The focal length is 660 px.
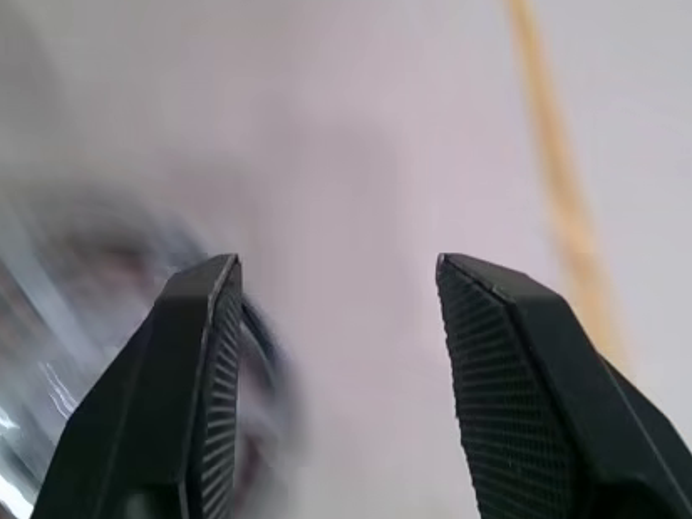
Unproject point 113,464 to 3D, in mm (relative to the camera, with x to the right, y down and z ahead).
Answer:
(-21, 19, 60)

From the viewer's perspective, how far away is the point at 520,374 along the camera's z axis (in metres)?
0.072

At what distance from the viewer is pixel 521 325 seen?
75 mm

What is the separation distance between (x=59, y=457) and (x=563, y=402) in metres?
0.049

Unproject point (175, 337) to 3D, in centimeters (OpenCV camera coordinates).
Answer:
(-1.9, 0.9, 7.2)

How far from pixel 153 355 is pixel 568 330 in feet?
0.148

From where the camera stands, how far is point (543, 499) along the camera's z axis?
6.9cm

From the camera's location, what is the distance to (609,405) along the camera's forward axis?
0.067 metres

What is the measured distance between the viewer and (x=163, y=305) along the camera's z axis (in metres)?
0.077

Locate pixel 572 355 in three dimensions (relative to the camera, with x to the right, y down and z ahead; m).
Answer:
(0.023, 0.010, 0.072)

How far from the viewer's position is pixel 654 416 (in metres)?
0.068

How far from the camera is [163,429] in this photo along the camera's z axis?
0.204ft

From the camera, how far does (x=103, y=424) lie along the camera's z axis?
6.3cm

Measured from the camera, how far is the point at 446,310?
10.1cm
